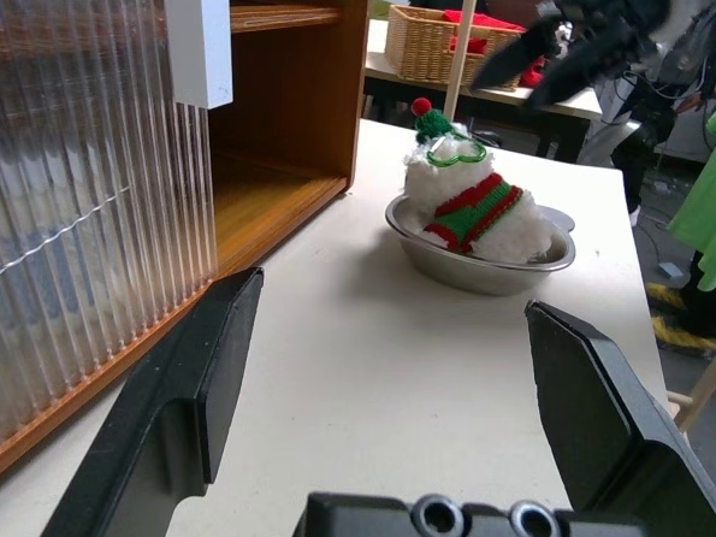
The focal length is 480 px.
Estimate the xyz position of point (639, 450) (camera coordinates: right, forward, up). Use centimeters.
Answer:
(4.1, 6.9, -2.7)

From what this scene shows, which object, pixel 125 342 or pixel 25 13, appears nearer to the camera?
pixel 25 13

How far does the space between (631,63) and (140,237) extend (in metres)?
0.299

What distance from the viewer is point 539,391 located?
4.04 inches

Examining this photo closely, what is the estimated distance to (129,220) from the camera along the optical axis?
0.700 feet

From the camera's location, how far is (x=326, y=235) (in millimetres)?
407

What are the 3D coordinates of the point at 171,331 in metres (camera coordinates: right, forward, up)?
(-0.031, 0.079, -0.010)

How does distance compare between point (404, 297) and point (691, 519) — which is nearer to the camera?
point (691, 519)

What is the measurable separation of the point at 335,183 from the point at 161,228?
233 millimetres

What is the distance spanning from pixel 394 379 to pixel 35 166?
0.196 m

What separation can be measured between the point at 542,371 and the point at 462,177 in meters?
0.253

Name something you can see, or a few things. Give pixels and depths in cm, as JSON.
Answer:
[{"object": "wicker basket", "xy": [435, 43], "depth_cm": 97.7}]

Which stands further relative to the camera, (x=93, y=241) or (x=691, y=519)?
(x=93, y=241)

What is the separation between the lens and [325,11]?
0.347 metres

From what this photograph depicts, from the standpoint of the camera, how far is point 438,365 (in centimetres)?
28.4

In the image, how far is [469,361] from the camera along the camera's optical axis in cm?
29.0

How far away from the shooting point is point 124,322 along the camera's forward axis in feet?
0.753

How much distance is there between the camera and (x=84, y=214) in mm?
192
